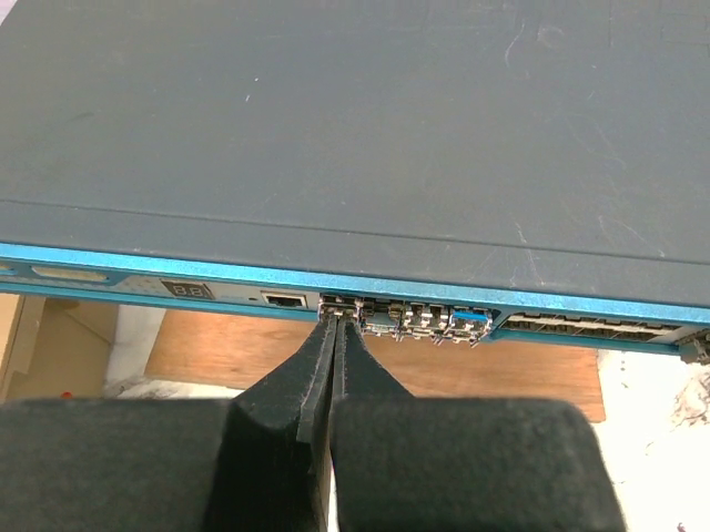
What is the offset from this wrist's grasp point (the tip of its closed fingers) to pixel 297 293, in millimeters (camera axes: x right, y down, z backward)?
(-15, -11, -6)

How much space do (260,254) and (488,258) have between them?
73 mm

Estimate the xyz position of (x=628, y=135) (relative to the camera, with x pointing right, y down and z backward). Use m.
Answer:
(0.103, -0.052, -0.165)

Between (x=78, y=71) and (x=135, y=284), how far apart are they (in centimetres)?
9.2

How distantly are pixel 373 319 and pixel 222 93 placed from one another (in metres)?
0.106

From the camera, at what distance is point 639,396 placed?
418mm

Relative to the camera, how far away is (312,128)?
162 mm

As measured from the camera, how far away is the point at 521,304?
0.134 m

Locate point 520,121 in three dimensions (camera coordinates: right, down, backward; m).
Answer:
(0.063, -0.058, -0.167)

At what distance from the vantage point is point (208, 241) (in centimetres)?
14.0

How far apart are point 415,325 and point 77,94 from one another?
15.6 centimetres

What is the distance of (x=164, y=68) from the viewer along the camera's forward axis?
6.85 inches

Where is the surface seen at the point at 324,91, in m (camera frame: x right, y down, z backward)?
(-0.013, -0.071, -0.171)

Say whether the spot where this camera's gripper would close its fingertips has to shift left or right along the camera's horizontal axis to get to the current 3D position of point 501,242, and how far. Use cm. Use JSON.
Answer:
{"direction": "right", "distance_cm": 5.4}

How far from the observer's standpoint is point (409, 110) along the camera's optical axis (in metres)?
0.168

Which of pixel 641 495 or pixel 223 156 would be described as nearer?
pixel 223 156

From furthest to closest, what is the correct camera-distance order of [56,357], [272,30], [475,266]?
[56,357], [272,30], [475,266]

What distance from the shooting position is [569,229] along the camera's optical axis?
0.479 feet

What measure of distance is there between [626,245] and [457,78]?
0.092m

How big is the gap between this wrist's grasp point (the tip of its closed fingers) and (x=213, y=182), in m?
0.066

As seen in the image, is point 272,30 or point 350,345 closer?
point 350,345

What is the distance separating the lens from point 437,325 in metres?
0.147

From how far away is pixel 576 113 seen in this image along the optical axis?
169 mm

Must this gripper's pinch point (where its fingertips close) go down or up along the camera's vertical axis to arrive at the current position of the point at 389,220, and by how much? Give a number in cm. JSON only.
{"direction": "up", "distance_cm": 3.6}

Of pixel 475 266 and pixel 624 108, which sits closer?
pixel 475 266

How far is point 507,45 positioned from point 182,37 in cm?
13.9

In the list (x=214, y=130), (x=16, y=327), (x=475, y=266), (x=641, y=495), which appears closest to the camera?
(x=475, y=266)
